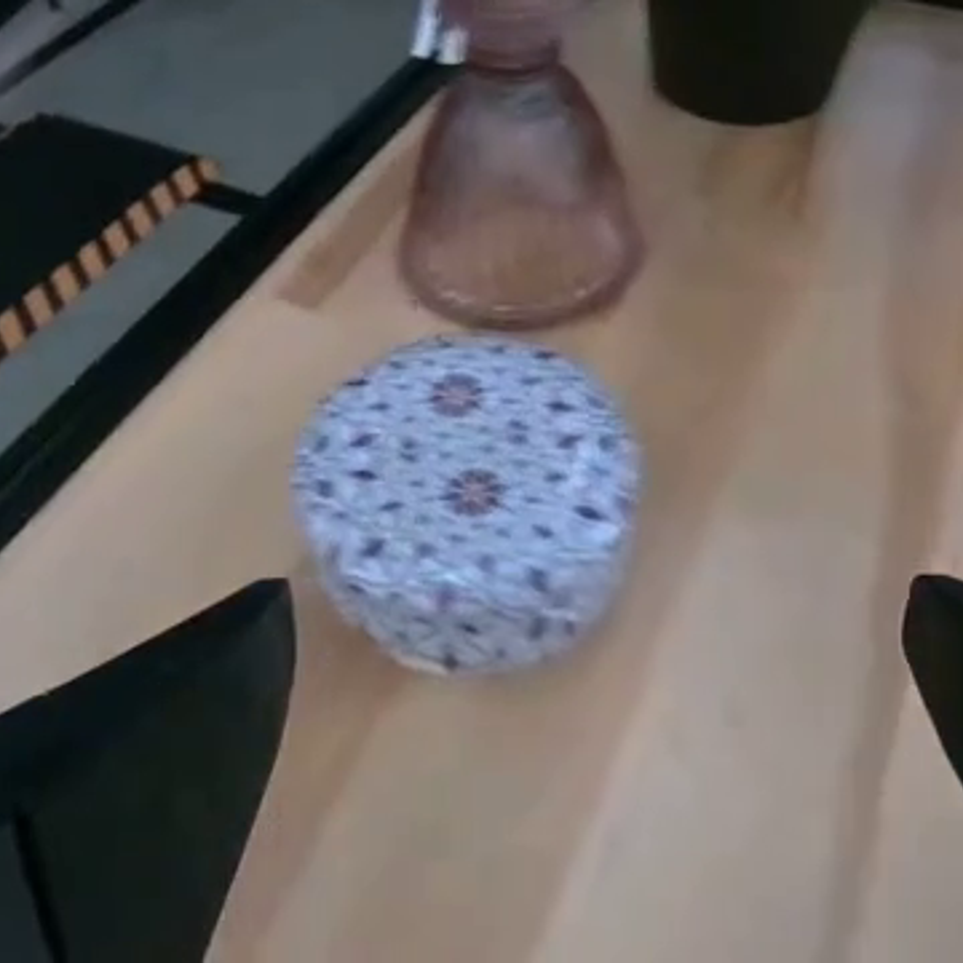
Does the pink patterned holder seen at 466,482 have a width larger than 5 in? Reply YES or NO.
NO.

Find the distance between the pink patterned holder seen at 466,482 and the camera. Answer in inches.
~5.9 in.

